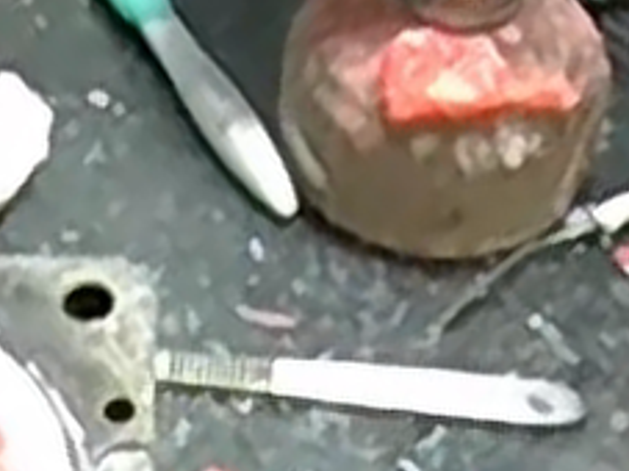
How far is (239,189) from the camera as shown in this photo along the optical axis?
510mm

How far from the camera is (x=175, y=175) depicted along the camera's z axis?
51.8 centimetres

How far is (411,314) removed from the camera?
0.488 metres

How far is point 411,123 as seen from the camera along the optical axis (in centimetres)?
47.1

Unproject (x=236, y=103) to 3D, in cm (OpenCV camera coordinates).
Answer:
(-1.9, -3.2, 51.5)

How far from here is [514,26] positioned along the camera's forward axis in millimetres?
481

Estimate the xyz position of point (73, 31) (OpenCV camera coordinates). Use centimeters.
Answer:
(-6.4, -5.4, 55.0)

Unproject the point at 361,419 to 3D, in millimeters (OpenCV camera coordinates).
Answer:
(10, 40, 464)

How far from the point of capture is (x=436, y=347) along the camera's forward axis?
1.580 ft

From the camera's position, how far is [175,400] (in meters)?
0.464

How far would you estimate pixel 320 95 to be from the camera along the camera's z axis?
1.586ft

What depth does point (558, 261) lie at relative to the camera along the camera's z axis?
50.3cm

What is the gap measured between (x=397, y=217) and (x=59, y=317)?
0.100 m

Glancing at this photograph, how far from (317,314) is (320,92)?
5.1 cm

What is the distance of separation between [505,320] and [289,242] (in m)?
0.054

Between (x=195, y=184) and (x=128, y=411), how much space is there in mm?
115
